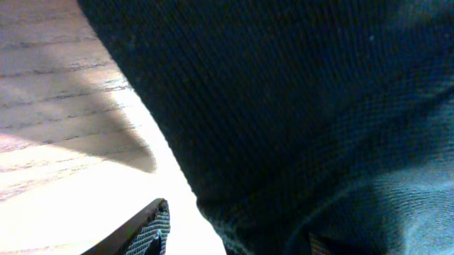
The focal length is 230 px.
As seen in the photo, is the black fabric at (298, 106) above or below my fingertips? Above
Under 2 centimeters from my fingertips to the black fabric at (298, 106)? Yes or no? No
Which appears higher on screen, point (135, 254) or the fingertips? The fingertips
